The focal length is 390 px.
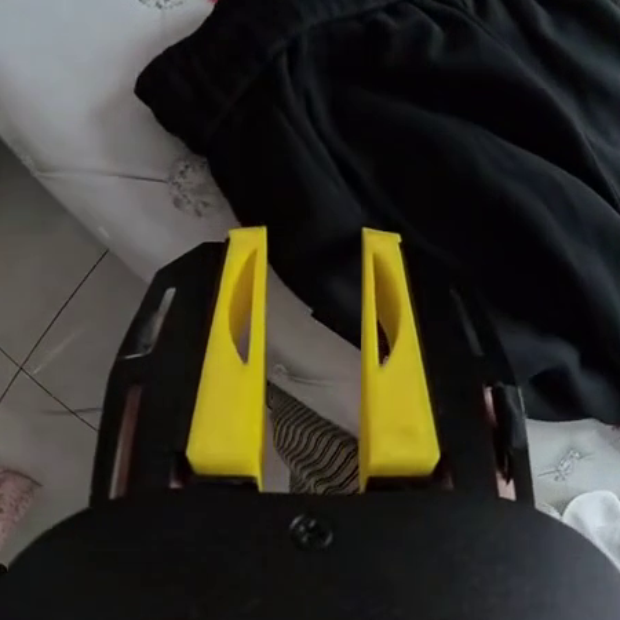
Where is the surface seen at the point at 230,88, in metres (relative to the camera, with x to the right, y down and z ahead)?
(-0.033, -0.089, 0.138)

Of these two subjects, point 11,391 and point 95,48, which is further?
point 11,391

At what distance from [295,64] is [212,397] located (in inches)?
5.54

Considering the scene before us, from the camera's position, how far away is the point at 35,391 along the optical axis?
2.921 feet

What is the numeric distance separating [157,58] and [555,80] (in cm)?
27.5

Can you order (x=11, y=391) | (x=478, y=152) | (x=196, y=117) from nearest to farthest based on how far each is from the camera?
1. (x=196, y=117)
2. (x=478, y=152)
3. (x=11, y=391)

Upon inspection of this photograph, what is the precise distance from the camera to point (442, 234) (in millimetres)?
190

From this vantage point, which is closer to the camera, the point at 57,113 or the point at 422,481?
the point at 422,481

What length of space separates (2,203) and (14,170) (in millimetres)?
90

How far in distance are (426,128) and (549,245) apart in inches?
3.78

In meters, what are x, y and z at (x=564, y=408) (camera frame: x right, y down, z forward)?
(0.179, 0.078, 0.241)

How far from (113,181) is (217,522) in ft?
0.570

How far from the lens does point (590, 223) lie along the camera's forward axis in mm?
197

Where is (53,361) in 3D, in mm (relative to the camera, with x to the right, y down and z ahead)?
(-663, 160, 888)

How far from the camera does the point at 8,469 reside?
90.3 cm

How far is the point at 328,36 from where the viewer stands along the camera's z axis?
147mm

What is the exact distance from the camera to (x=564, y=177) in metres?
0.189

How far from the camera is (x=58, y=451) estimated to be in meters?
0.937

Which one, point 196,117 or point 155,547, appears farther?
point 196,117

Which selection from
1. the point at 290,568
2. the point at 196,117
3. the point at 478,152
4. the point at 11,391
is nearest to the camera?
the point at 290,568

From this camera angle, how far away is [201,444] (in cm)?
7.0

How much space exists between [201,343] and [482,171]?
0.527 ft

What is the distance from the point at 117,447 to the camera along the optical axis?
6.9 cm
